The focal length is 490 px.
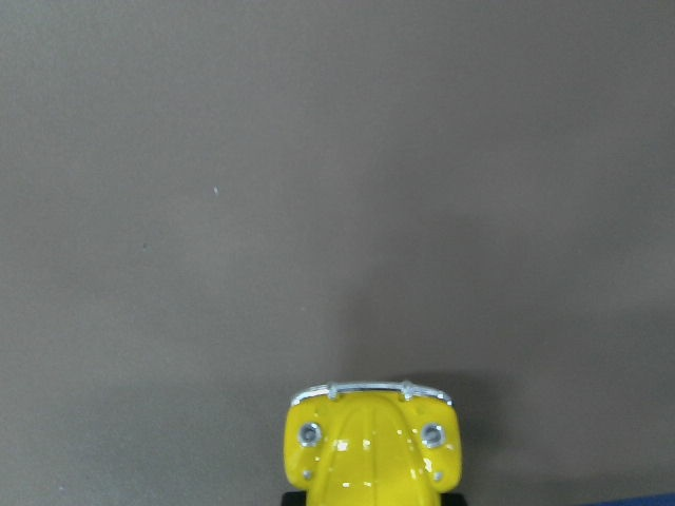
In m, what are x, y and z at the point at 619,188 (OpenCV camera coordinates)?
(0.092, -0.022, 0.159)

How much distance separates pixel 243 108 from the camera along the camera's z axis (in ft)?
0.492

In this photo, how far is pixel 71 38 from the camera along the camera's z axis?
14.4 cm

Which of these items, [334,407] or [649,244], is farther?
[649,244]

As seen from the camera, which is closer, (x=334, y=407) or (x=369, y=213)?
(x=334, y=407)

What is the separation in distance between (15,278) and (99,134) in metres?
0.057

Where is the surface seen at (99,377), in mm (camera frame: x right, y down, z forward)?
(-83, 43, 171)

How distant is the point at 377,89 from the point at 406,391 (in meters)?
0.090

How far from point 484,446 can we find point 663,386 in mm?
68

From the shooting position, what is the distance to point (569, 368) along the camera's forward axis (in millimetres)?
174

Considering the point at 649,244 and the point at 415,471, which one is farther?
the point at 649,244

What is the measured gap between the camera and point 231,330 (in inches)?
6.61

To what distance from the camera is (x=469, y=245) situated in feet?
0.533

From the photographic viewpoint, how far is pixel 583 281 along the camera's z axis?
0.166m

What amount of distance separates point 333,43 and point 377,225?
0.187ft

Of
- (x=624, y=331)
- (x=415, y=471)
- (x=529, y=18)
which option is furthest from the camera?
(x=624, y=331)

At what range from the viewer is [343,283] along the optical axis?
6.48 inches

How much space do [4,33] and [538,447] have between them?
22.4 centimetres

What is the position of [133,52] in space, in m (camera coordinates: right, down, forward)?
(-0.061, -0.060, 0.145)

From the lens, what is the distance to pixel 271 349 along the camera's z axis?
0.170 m

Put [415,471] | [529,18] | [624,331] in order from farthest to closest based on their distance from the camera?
1. [624,331]
2. [529,18]
3. [415,471]

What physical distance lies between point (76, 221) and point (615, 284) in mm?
180

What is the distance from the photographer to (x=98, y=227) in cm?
15.8
